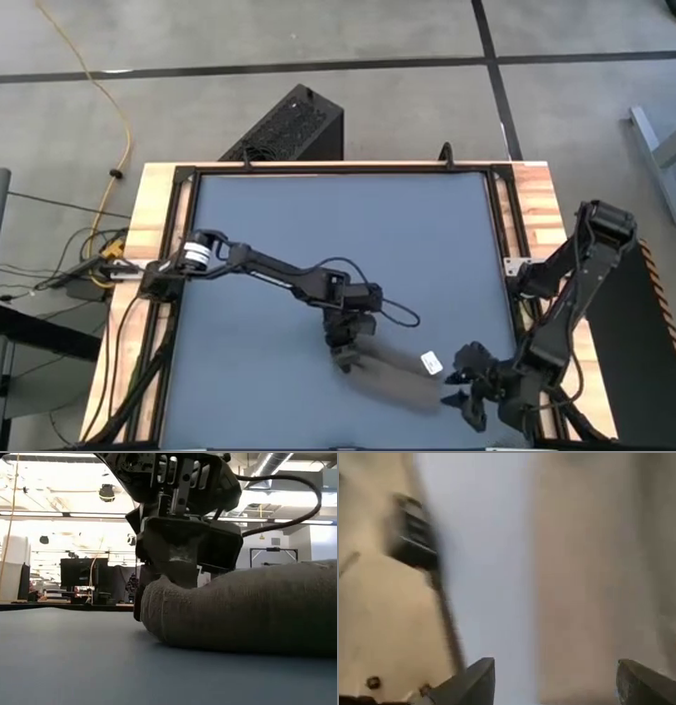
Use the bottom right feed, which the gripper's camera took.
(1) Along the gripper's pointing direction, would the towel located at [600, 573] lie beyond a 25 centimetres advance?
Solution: no
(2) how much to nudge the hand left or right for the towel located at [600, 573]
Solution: right 4.3 centimetres
